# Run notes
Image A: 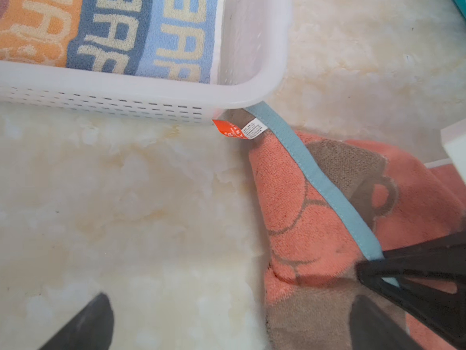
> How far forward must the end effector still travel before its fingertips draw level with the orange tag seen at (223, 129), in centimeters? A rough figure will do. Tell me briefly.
Something like 15 centimeters.
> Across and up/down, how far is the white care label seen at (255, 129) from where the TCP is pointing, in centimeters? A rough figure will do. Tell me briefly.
2 centimeters to the right and 1 centimeter up.
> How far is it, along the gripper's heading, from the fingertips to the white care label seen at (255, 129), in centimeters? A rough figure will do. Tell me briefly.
14 centimeters along the approach axis.
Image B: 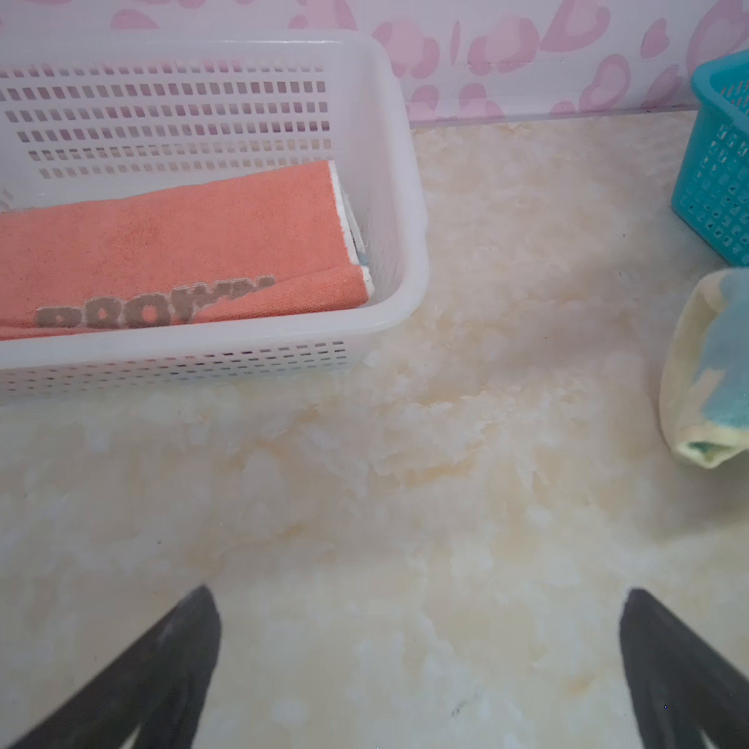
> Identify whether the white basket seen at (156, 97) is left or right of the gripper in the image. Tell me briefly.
Left, I think.
